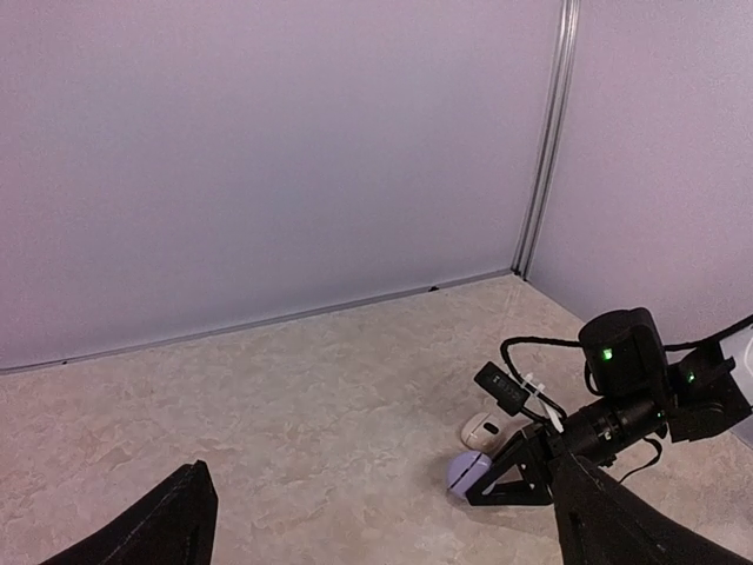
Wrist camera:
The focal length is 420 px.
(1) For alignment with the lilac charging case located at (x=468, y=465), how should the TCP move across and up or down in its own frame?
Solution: 8.7 centimetres to the right; 23.0 centimetres down
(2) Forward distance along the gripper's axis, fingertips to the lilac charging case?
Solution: 18.9 centimetres
